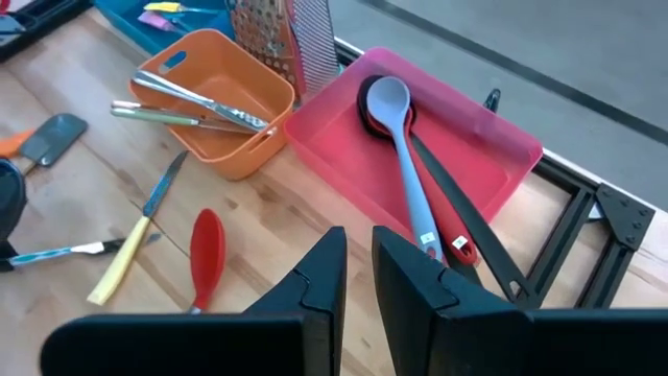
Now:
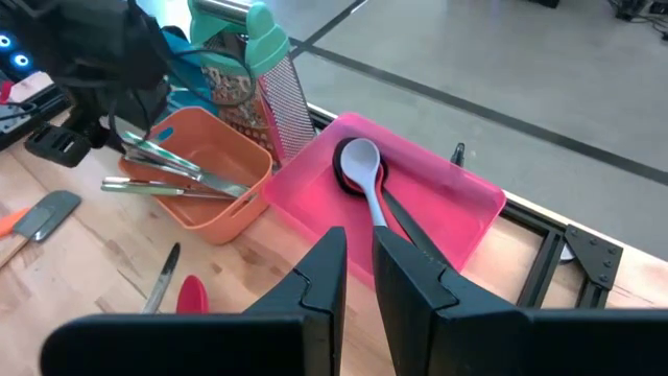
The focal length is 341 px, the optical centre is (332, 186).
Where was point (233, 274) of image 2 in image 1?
[249, 210]
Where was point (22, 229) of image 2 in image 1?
[28, 152]
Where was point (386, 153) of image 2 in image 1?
[416, 94]
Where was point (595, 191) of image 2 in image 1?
[606, 152]
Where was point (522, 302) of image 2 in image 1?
[543, 260]
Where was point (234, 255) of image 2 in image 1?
[250, 192]
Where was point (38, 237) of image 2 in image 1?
[44, 162]
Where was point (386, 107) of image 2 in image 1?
[401, 48]
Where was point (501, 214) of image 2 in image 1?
[533, 168]
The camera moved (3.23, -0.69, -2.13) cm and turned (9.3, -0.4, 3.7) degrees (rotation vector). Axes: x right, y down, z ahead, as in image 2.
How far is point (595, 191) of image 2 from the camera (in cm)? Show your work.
Match in image 1: (606, 152)
Lens distortion: small
With the camera's turn undone = (606, 152) rotated by (-9.3, 0.4, -3.7) degrees = (607, 190)
Shift in x = 607 − 595 = 12 px
Pixels from centre = 607 − 332 = 275 px
Depth = (focal length × move right − pixels from centre × move ahead) ÷ shift = (341 × 3.23 − 275 × (-2.13)) ÷ 12 = (1101.43 − (-585.75)) ÷ 12 = 1687.18 ÷ 12 = 140.6 cm
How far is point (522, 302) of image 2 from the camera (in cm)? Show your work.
Match in image 1: (543, 260)
Lens distortion: small
With the camera's turn undone = (543, 260) rotated by (-9.3, 0.4, -3.7) degrees = (563, 306)
Shift in x = 563 − 522 = 41 px
Pixels from centre = 563 − 332 = 231 px
Depth = (focal length × move right − pixels from centre × move ahead) ÷ shift = (341 × 3.23 − 231 × (-2.13)) ÷ 41 = (1101.43 − (-492.03)) ÷ 41 = 1593.46 ÷ 41 = 38.9 cm
